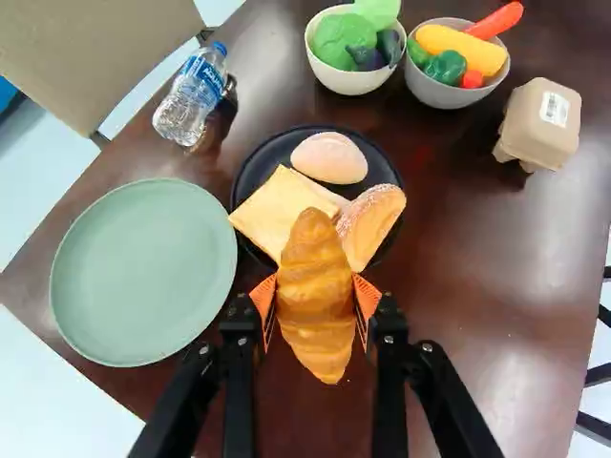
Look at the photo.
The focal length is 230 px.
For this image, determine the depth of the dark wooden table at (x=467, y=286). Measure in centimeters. 31.3
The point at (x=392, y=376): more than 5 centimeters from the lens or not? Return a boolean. true
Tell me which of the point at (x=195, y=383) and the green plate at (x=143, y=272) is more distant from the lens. green plate at (x=143, y=272)
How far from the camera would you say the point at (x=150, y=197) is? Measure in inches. 13.7
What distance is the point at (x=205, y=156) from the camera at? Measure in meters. 0.382
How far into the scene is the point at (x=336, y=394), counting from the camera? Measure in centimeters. 27.8
